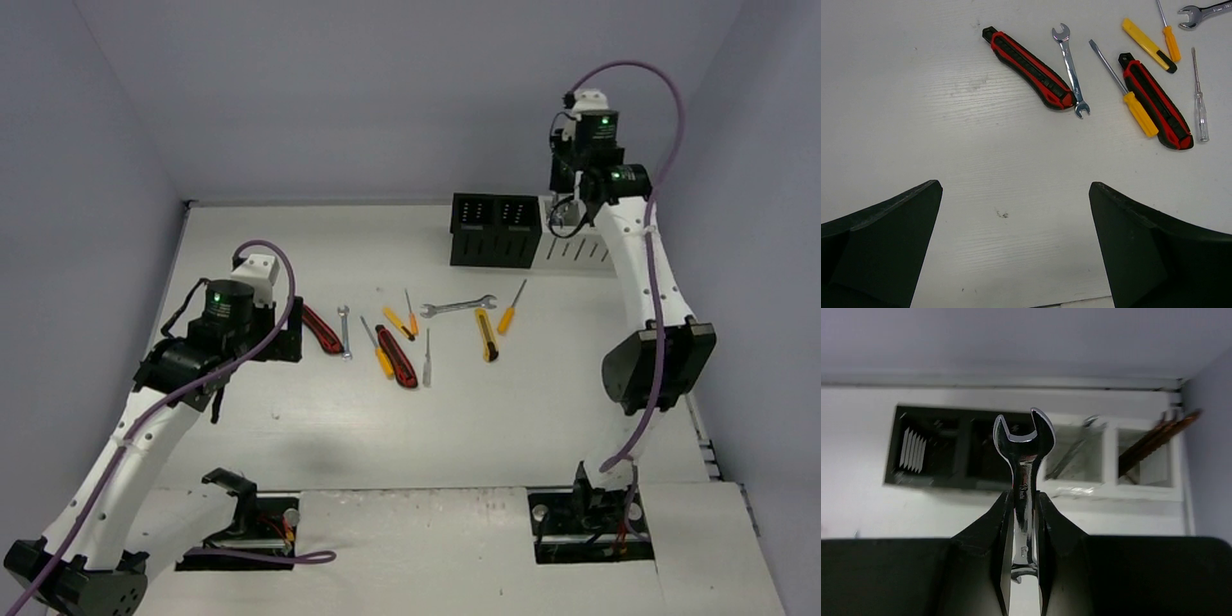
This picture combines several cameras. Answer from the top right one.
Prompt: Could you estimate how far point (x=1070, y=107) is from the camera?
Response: 34 centimeters.

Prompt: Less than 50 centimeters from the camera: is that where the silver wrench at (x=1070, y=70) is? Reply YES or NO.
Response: YES.

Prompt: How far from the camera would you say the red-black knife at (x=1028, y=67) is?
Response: 34 centimeters.

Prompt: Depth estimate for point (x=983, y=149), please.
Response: 35 centimeters.

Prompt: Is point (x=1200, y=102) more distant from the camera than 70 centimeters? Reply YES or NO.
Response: NO.

